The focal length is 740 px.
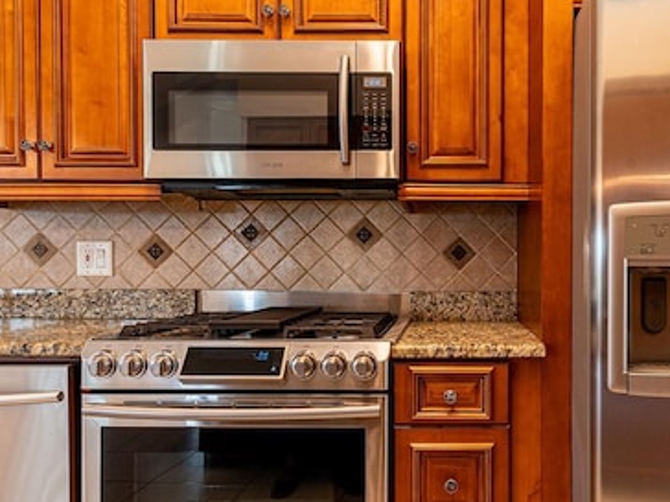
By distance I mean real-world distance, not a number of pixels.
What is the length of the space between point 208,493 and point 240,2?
1.37 metres

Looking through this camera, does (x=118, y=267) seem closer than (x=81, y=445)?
No

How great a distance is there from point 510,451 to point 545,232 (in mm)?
552

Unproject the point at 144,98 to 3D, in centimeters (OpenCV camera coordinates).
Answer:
(-52, -42, 222)

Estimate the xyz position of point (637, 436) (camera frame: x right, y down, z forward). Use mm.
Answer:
(640, 393, 1489)

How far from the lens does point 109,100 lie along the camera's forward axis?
90.3 inches

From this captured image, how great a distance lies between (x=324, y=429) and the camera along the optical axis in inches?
71.0

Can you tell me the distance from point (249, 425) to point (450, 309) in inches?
35.0

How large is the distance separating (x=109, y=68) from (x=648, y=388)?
1732 mm

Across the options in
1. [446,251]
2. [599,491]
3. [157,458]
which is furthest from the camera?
[446,251]

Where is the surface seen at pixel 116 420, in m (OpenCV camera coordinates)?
(-0.53, 0.42, 1.88)

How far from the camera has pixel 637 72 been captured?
1.52 meters

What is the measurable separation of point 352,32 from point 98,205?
107cm

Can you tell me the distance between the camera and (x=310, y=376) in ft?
5.93

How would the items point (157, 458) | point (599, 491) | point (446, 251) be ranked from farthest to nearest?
point (446, 251), point (157, 458), point (599, 491)

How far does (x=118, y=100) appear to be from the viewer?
2.29 metres

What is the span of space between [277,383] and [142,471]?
402 mm

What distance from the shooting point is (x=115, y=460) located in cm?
188

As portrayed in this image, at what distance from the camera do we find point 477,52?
214 cm

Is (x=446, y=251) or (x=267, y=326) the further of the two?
(x=446, y=251)

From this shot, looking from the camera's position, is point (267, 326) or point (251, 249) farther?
point (251, 249)

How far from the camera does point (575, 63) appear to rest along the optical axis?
1.78 meters

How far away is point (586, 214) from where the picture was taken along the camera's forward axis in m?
1.63
